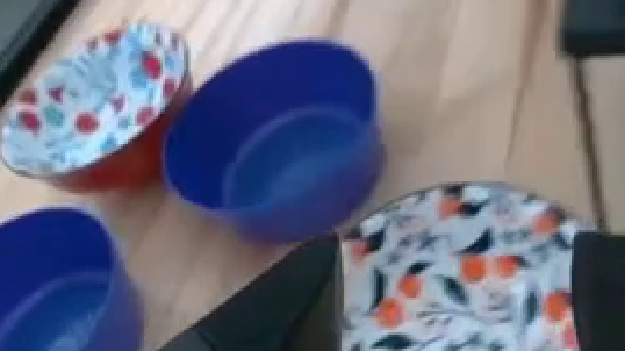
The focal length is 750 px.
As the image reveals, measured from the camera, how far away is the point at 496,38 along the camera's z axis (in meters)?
0.436

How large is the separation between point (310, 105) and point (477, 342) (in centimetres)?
18.8

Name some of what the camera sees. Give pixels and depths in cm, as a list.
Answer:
- floral bowl (447, 326): 31.8 cm

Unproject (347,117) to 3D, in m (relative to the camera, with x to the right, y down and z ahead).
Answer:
(0.021, -0.034, 0.432)

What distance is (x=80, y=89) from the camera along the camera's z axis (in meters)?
0.495

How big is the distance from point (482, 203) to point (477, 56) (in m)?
0.154

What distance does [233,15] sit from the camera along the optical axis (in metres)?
0.555

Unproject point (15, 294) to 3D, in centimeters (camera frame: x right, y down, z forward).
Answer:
(-15.9, 6.3, 42.8)

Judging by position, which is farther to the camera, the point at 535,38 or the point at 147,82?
the point at 147,82

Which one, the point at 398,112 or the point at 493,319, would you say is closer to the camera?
the point at 493,319

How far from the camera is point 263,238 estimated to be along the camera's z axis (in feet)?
1.277

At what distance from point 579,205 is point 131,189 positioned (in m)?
0.265

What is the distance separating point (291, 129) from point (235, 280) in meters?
0.100

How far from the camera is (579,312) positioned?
9.8 centimetres

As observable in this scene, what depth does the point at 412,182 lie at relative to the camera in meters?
0.390

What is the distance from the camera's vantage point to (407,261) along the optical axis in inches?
12.61

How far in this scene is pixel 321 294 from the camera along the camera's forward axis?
8.8cm

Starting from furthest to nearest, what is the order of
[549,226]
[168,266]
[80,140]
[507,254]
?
[80,140] → [168,266] → [507,254] → [549,226]
